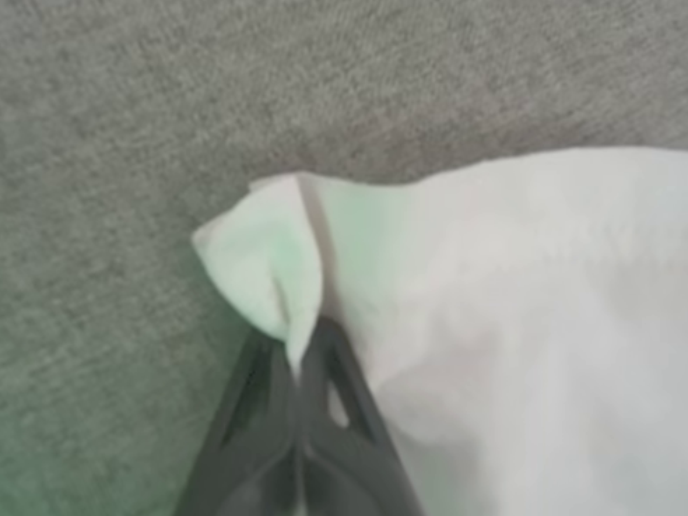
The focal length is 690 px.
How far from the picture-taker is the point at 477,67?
0.115 m

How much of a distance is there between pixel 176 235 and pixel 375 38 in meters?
0.045

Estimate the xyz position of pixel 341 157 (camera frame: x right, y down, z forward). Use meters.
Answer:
(-0.001, -0.016, 0.106)

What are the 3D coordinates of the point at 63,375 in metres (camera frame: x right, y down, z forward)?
(-0.038, 0.016, 0.091)

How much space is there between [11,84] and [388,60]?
5.6 centimetres

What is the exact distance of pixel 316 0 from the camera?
4.11 inches

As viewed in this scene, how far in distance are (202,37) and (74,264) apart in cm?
3.7

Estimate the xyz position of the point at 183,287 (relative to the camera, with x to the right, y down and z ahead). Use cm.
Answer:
(-2.3, 0.4, 9.8)

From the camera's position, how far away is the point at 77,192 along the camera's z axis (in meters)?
0.091

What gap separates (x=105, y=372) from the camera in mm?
93

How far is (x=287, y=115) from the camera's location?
4.01 inches

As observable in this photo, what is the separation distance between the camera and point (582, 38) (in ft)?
0.406

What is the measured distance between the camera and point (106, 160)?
0.302 ft

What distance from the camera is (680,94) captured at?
132 millimetres

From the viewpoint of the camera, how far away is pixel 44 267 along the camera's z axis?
0.089 metres

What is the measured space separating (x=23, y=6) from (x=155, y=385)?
5.5cm

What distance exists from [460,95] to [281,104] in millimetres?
31

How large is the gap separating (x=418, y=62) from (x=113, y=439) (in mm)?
74
